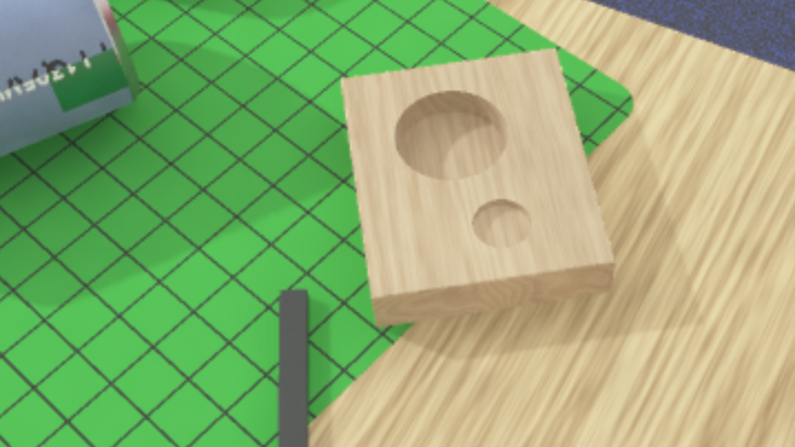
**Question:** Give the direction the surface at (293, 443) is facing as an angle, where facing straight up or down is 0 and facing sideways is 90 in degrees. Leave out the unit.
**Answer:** 0

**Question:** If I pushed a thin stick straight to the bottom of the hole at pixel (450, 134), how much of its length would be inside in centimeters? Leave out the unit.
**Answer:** 1.3

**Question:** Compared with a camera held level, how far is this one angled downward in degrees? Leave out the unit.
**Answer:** 56

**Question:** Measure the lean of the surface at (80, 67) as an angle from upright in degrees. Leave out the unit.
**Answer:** 18

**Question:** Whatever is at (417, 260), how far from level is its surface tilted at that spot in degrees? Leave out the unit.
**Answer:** 0

